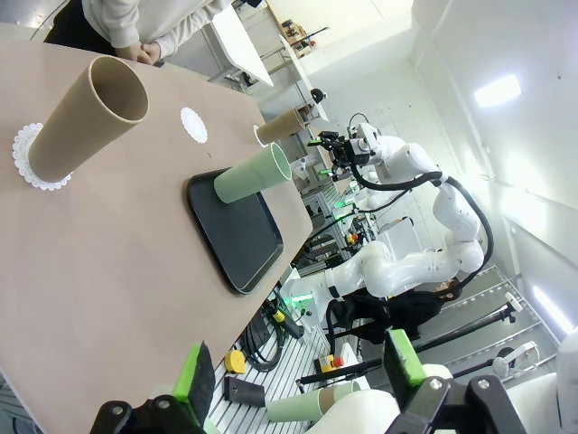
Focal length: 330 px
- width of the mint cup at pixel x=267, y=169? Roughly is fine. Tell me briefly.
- Maybe 70 mm.
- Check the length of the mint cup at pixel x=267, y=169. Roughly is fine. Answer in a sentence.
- I'd guess 170 mm.
